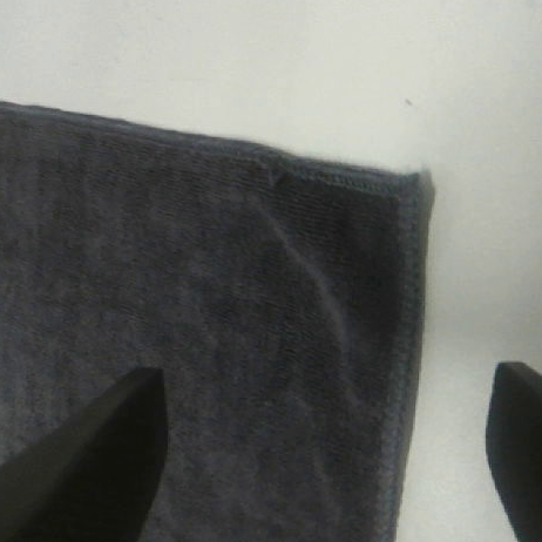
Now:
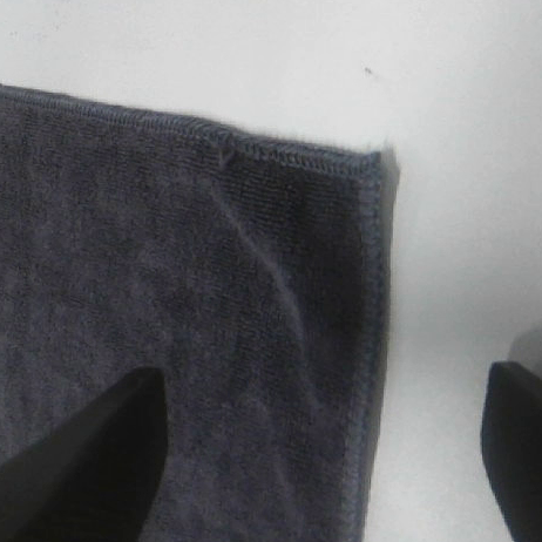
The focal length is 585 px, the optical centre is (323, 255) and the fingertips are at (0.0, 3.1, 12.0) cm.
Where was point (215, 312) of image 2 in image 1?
[260, 316]
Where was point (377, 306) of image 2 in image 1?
[413, 311]
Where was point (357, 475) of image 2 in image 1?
[392, 467]
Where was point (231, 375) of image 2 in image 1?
[273, 375]
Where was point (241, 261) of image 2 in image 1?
[286, 270]
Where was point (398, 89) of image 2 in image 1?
[435, 118]
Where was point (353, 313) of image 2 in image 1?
[391, 317]
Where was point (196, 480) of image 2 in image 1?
[238, 474]
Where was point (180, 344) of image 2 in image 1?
[225, 347]
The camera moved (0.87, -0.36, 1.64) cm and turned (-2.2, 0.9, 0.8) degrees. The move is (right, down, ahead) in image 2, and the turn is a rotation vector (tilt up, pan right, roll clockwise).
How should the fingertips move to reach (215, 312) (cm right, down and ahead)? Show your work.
In image 1: (260, 316)
Lens distortion: small
Without the rotation = (260, 316) rotated by (2.2, -0.9, -0.8) degrees = (252, 294)
Parallax in x = 252 − 215 = 37 px
Pixels from centre = 252 − 323 = -71 px
Depth = (focal length × move right − pixels from centre × move ahead) / parallax = (585 × 0.87 − (-71) × 1.64) / 37 = (508.95 − (-116.44)) / 37 = 625.39 / 37 = 16.9 cm
Right of the camera = (x − centre x) × depth / focal length = (215 − 323) × 16.9 / 585 = -3.1 cm
Down from the camera = (y − centre y) × depth / focal length = (312 − 255) × 16.9 / 585 = 1.6 cm
Offset = (right, down, depth) − fingertips = (-3.1, 1.6, 16.9) − (0.0, 3.1, 12.0) = (-3.1, -1.5, 4.9) cm
Between the fingers? no
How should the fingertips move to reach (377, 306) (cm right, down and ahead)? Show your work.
In image 1: (413, 311)
Lens distortion: small
Without the rotation = (413, 311) rotated by (2.2, -0.9, -0.8) degrees = (404, 287)
Parallax in x = 404 − 377 = 27 px
Pixels from centre = 404 − 323 = 81 px
Depth = (focal length × move right − pixels from centre × move ahead) / parallax = (585 × 0.87 − 81 × 1.64) / 27 = (508.95 − 132.84) / 27 = 376.11 / 27 = 13.9 cm
Right of the camera = (x − centre x) × depth / focal length = (377 − 323) × 13.9 / 585 = 1.3 cm
Down from the camera = (y − centre y) × depth / focal length = (306 − 255) × 13.9 / 585 = 1.2 cm
Offset = (right, down, depth) − fingertips = (1.3, 1.2, 13.9) − (0.0, 3.1, 12.0) = (1.3, -1.9, 1.9) cm
Between the fingers? no
